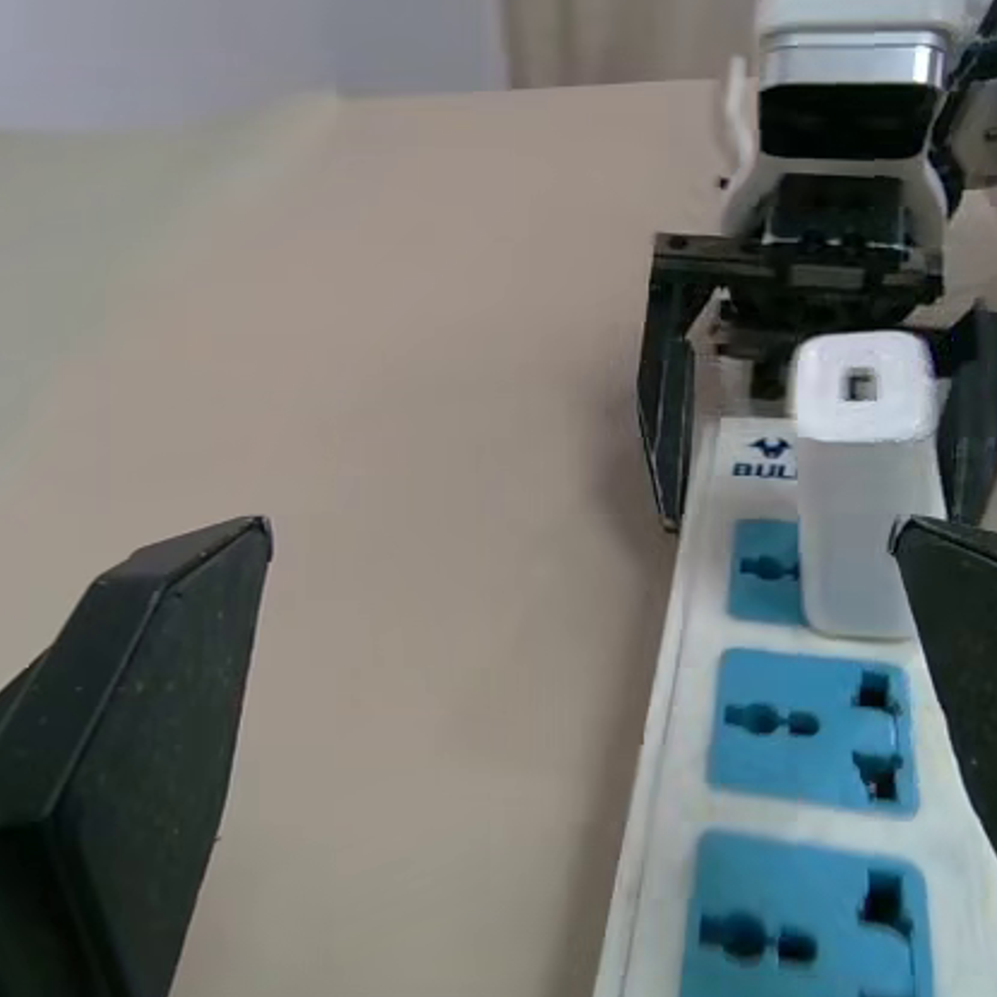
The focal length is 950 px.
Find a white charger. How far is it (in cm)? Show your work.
Location: (866, 390)
Edges: (862, 332), (875, 637)
Span in the image = √((875 - 862)² + (637 - 332)²) = 305 px
Real span ≈ 5.8 cm
Depth = focal length · real span / span in the image = 950 · 5.8 / 305 = 18.1 cm
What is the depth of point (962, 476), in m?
0.218
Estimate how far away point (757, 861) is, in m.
0.147
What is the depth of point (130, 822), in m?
0.067
